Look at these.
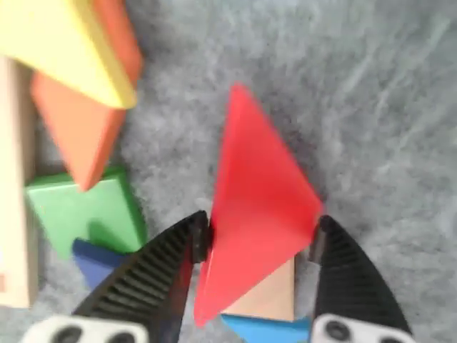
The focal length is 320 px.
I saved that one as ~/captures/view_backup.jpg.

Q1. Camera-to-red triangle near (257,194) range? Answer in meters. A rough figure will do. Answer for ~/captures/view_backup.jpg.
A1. The range from the camera to the red triangle near (257,194) is 0.11 m.

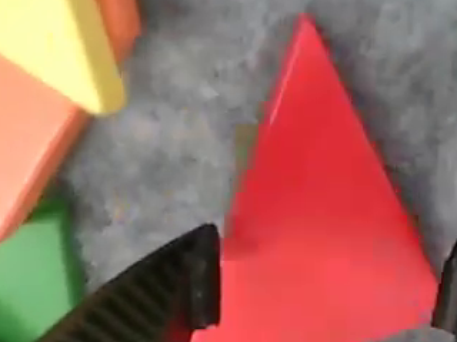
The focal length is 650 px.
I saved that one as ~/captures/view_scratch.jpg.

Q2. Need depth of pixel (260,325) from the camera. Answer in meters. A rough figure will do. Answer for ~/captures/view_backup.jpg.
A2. The camera is separated from pixel (260,325) by 0.15 m.

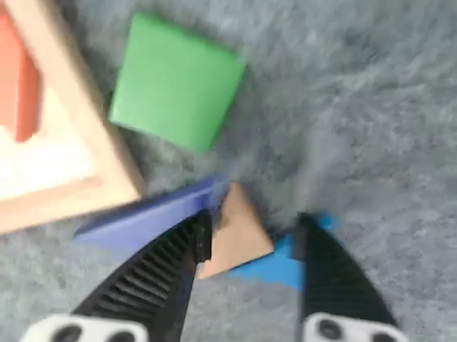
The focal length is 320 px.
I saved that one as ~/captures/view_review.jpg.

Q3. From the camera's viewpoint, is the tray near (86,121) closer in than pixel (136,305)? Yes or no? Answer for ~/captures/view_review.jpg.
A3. no

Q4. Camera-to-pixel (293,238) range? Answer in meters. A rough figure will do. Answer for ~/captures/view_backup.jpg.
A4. From where the picture was taken, pixel (293,238) is about 0.12 m away.

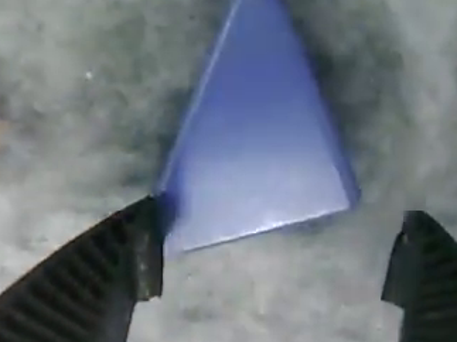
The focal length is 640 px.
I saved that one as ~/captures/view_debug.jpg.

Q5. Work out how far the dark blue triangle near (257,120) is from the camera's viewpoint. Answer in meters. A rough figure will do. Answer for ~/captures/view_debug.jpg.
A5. The scene depth at the dark blue triangle near (257,120) is 0.11 m.

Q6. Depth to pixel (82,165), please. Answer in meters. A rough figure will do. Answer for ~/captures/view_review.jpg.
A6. The z-distance from the camera to pixel (82,165) is 0.13 m.

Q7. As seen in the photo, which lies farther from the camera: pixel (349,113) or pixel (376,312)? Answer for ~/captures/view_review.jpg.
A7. Between pixel (376,312) and pixel (349,113), the one that lies farther from the camera is pixel (349,113).

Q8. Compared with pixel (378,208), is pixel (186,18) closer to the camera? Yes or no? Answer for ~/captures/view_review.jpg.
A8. yes

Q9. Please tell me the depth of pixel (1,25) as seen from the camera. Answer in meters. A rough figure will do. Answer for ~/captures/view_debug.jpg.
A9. The z-distance from the camera to pixel (1,25) is 0.11 m.

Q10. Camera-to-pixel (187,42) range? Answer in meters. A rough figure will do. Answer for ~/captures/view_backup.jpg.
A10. Along the camera's viewing axis, pixel (187,42) is 0.10 m out.

